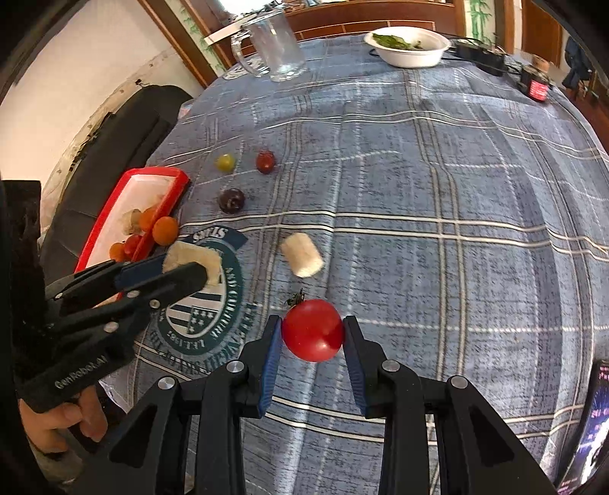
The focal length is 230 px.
estimated depth of the point at (297,347):
0.11 meters.
the point at (208,209) → the point at (297,347) length:
0.21 meters.
camera range to the point at (453,160):
0.18 meters.
the point at (208,209) camera depth:
0.25 meters.
more distant of the point at (143,138) / the point at (151,237):
The point at (143,138).
the point at (289,171) depth:
0.24 meters.
the point at (161,110) z-depth:
0.86 meters.
